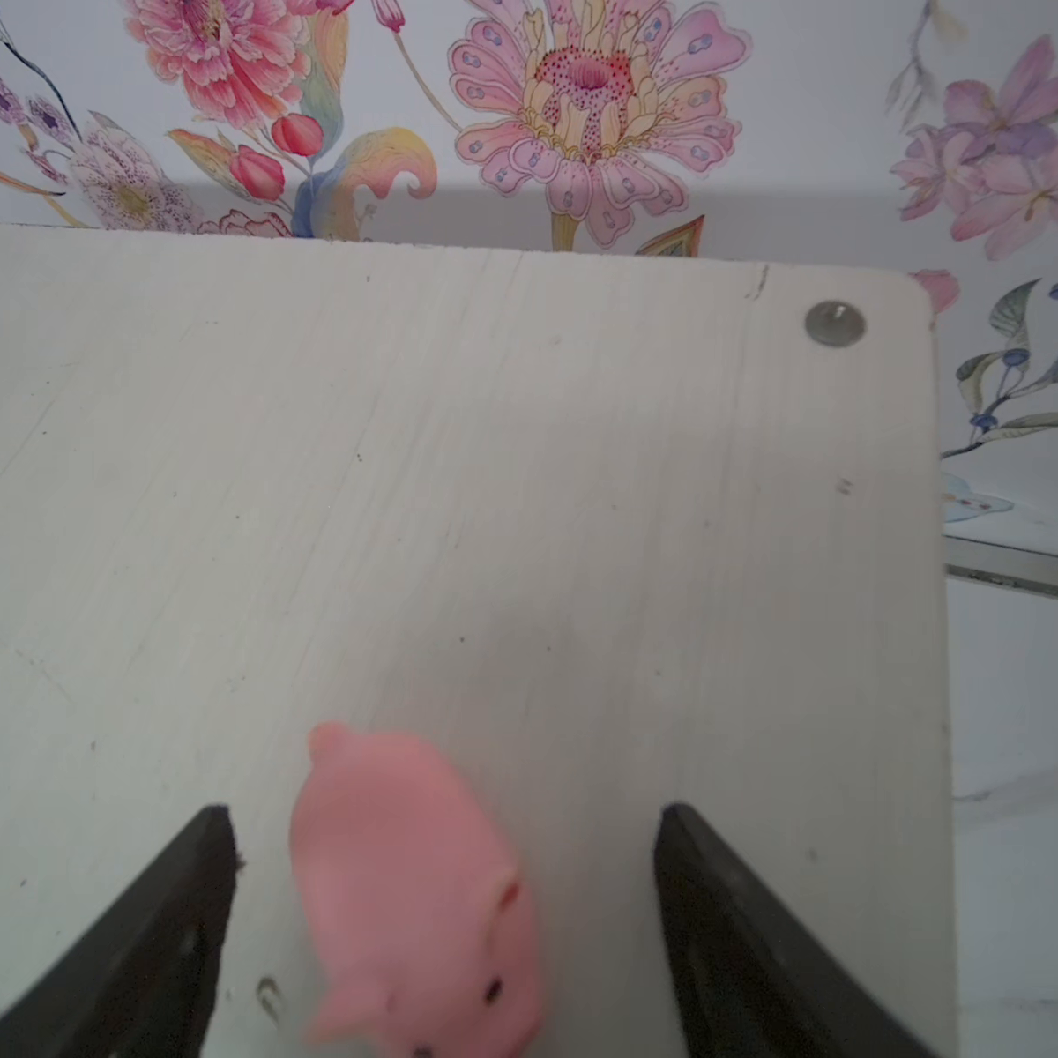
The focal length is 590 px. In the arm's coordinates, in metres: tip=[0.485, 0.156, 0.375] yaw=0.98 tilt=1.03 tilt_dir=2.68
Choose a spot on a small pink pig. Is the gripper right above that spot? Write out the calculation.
Small pink pig: pixel (405, 865)
Spot straight below the gripper: (460, 850)
Error right in the picture ≈ -0.005 m
Error up in the picture ≈ -0.003 m
Picture right, in the arm's axes = (cos(yaw), sin(yaw)) = (cos(0.98), sin(0.98)) = (0.557, 0.830)
Picture up, in the arm's axes = (-sin(yaw), cos(yaw)) = (-0.830, 0.557)
Move = error right · picture right + error up · picture up = -0.005 · (0.557, 0.830) + (-0.003) · (-0.830, 0.557) = (0.000, -0.006) m
Goal = tip + move = (0.485, 0.156) + (0.000, -0.006) = (0.485, 0.150) m
Distance to move = √(0.000² + (-0.006)²) = 0.006 m
Lined up (within 0.02 m)? 0.006 < 0.02, so yes
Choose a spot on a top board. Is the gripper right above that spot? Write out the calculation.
Top board: pixel (64, 512)
Spot straight below the gripper: (460, 850)
Error right in the picture ≈ -0.114 m
Error up in the picture ≈ 0.078 m
Picture right, in the arm's axes = (cos(yaw), sin(yaw)) = (cos(0.98), sin(0.98)) = (0.557, 0.830)
Picture up, in the arm's axes = (-sin(yaw), cos(yaw)) = (-0.830, 0.557)
Move = error right · picture right + error up · picture up = -0.114 · (0.557, 0.830) + 0.078 · (-0.830, 0.557) = (-0.128, -0.051) m
Goal = tip + move = (0.485, 0.156) + (-0.128, -0.051) = (0.357, 0.105) m
Distance to move = √((-0.128)² + (-0.051)²) = 0.138 m
Lined up (within 0.02 m)? 0.138 ≥ 0.02, so no
